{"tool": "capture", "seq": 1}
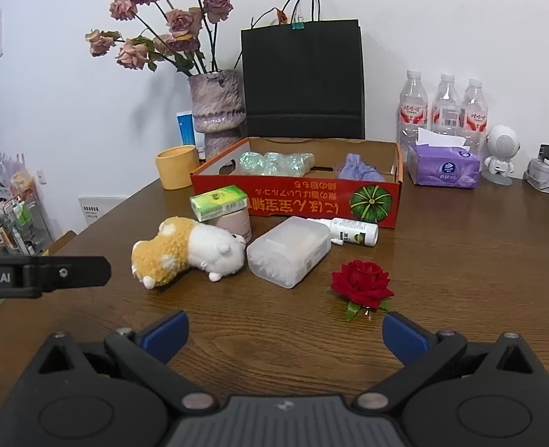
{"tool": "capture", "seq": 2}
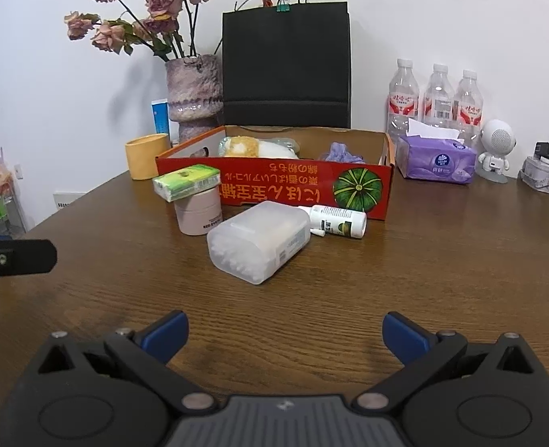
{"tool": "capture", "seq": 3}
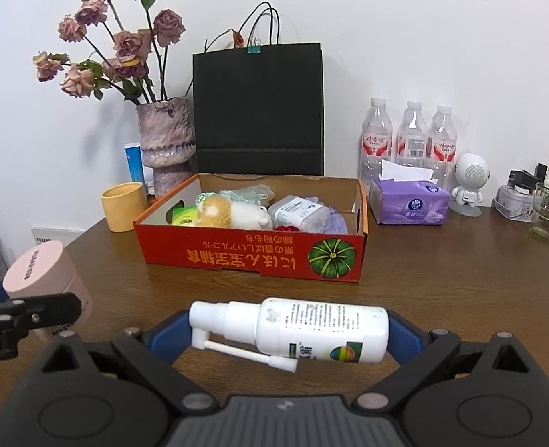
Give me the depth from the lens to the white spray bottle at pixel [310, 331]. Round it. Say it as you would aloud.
Twelve centimetres
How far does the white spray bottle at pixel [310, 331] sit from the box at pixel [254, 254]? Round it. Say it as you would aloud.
Twenty-seven centimetres
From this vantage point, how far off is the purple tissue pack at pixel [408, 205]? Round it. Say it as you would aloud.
Fifty centimetres
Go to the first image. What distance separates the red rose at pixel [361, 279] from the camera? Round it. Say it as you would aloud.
Twenty-seven centimetres
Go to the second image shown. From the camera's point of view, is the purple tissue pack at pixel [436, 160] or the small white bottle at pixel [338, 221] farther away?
The purple tissue pack
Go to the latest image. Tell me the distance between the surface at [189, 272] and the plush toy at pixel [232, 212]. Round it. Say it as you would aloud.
Eleven centimetres
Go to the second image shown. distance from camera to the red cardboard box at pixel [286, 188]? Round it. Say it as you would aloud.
Thirty-seven centimetres
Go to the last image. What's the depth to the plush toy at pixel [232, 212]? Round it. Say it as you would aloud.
Forty-six centimetres
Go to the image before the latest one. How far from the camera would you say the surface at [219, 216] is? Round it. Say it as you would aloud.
Thirty-five centimetres
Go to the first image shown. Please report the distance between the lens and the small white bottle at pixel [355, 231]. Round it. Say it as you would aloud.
Thirty-seven centimetres
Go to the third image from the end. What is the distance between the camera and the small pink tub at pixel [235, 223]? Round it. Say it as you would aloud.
Thirty-nine centimetres
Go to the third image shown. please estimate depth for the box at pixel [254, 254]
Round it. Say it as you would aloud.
Thirty-nine centimetres
